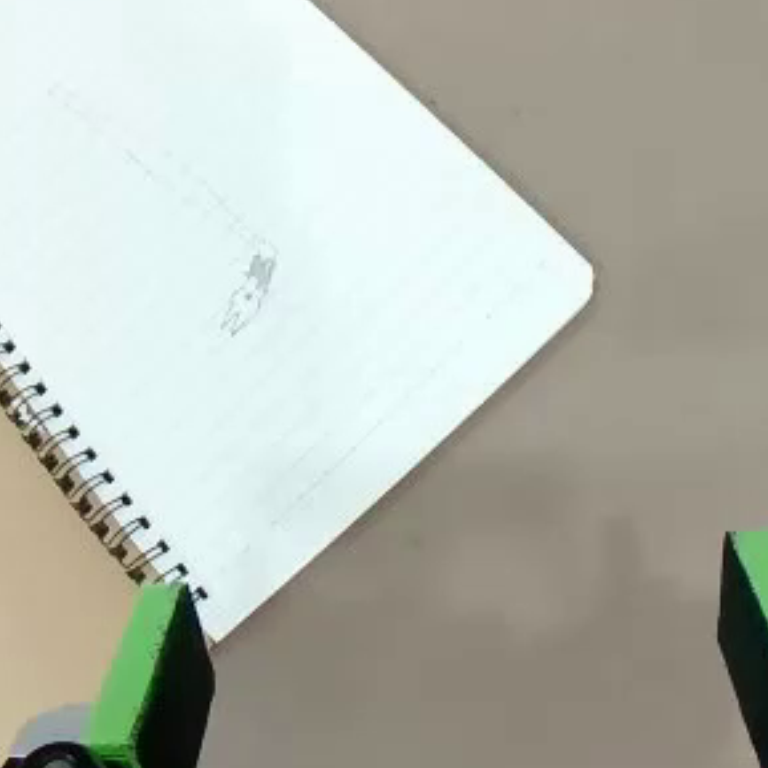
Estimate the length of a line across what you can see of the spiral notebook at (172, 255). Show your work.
True span ≈ 15.1 cm
Endpoints: (5, 423), (370, 58)
Apparent span = sqrt((370 - 5)^2 + (423 - 58)^2) = 516 px
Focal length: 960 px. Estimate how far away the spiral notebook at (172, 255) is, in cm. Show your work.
Depth = focal length * true span / apparent span = 960 * 15.1 / 516 = 28.1 cm
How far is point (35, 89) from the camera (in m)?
0.28
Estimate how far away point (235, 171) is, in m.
0.27
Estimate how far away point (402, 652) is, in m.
0.24
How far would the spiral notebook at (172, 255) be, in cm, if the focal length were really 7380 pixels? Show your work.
Depth = focal length * true span / apparent span = 7380 * 15.1 / 516 = 216.0 cm
